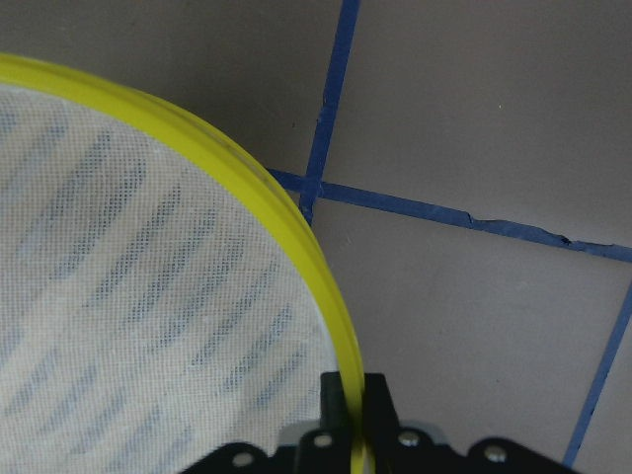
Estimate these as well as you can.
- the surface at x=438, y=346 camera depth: 31 centimeters
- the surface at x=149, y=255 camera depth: 17 centimeters
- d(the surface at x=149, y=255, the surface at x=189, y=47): 14 centimeters
